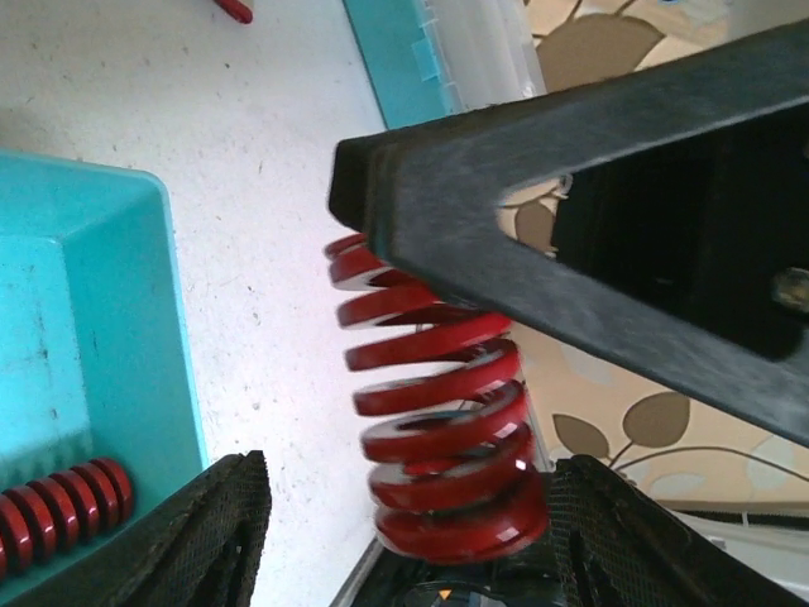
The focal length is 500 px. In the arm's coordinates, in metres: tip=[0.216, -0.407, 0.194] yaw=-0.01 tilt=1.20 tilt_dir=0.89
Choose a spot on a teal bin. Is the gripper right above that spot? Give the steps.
Teal bin: at (96, 382)
Where the gripper would land: (44, 490)
Error right in the image ~ 0.015 m
Error up in the image ~ 0.044 m
Image right, in the arm's axes = (cos(yaw), sin(yaw)) = (cos(-0.01), sin(-0.01)) = (1.000, -0.010)
Image up, in the arm's axes = (-sin(yaw), cos(yaw)) = (0.010, 1.000)
Move = error right * image right + error up * image up = 0.015 * (1.000, -0.010) + 0.044 * (0.010, 1.000) = (0.015, 0.044) m
Target = tip + move = (0.216, -0.407) + (0.015, 0.044) = (0.231, -0.363) m
Length of the move = sqrt(0.015**2 + 0.044**2) = 0.046 m
Lined up (within 0.02 m)? 0.046 >= 0.02, so no
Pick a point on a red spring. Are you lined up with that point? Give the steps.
Red spring: at (63, 508)
Where the gripper would land: (44, 490)
Error right in the image ~ 0.006 m
Error up in the image ~ -0.007 m
Image right, in the arm's axes = (cos(yaw), sin(yaw)) = (cos(-0.01), sin(-0.01)) = (1.000, -0.010)
Image up, in the arm's axes = (-sin(yaw), cos(yaw)) = (0.010, 1.000)
Move = error right * image right + error up * image up = 0.006 * (1.000, -0.010) + (-0.007) * (0.010, 1.000) = (0.006, -0.007) m
Target = tip + move = (0.216, -0.407) + (0.006, -0.007) = (0.222, -0.414) m
Length of the move = sqrt(0.006**2 + (-0.007)**2) = 0.009 m
Lined up (within 0.02 m)? 0.009 < 0.02, so yes
